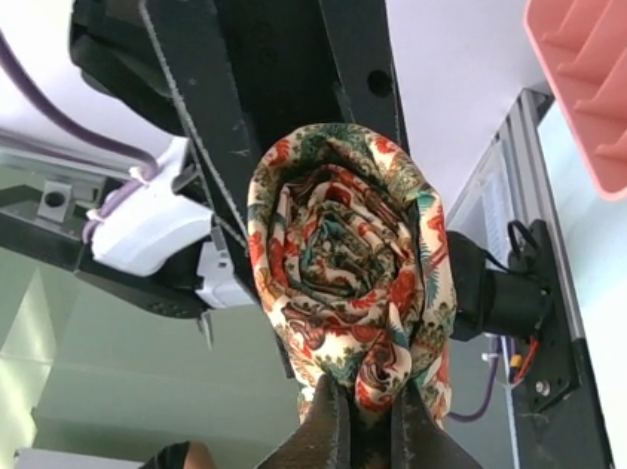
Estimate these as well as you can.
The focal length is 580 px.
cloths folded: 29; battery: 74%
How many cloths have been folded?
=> 29 cloths
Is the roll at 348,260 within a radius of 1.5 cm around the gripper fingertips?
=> Nope.
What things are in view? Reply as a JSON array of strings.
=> ["rolled floral fabric", "gripper fingers", "pink ridged item", "robot arm parts", "metal rail", "cables"]
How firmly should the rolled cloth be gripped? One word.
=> Gently
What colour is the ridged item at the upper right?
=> Pink
